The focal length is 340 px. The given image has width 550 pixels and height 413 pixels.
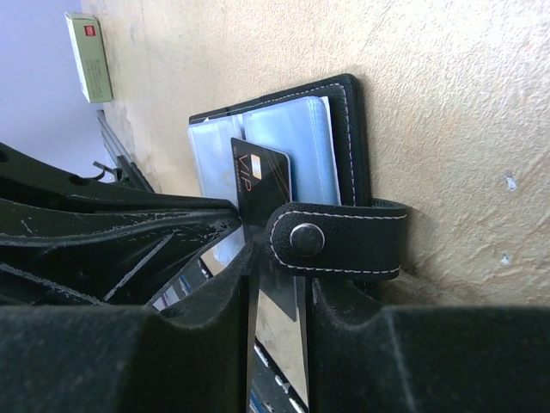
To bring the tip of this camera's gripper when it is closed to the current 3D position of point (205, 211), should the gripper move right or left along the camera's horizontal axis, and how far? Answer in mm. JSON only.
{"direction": "left", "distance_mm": 39}

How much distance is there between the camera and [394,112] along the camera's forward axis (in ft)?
0.326

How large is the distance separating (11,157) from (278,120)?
12.3 cm

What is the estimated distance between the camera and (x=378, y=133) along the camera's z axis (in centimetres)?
10.6

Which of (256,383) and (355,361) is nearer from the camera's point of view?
(355,361)

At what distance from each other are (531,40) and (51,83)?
0.747 metres

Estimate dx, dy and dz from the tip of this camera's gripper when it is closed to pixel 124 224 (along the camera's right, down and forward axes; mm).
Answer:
(-73, -10, 9)

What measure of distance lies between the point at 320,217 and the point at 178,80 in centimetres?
20.1

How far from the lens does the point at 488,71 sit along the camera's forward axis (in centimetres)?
7.5

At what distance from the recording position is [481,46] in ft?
0.247

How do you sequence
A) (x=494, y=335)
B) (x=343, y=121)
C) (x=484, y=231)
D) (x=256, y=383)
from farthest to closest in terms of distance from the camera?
(x=256, y=383), (x=343, y=121), (x=484, y=231), (x=494, y=335)

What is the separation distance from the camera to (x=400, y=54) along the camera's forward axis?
9.3cm

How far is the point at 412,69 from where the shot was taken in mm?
91

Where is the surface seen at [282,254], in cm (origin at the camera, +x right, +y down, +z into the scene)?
(0.0, 1.3, 10.0)

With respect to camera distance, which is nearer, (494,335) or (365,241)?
(494,335)

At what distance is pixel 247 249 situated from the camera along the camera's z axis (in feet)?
0.422

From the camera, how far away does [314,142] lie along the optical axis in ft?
0.388

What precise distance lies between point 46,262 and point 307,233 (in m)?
0.124

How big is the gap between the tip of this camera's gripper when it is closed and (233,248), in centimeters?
6.8

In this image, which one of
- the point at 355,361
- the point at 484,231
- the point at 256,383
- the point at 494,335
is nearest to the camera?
the point at 494,335

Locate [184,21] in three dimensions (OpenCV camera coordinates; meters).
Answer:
(-0.061, -0.120, 0.212)

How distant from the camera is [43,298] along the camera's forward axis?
0.148 meters

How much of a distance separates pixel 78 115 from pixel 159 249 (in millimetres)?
630

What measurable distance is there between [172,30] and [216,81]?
0.245 feet

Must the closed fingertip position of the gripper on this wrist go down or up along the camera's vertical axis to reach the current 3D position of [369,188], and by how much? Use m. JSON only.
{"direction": "up", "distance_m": 0.024}

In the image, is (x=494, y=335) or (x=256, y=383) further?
(x=256, y=383)

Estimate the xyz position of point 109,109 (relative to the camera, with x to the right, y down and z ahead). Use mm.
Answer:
(-298, -176, 583)
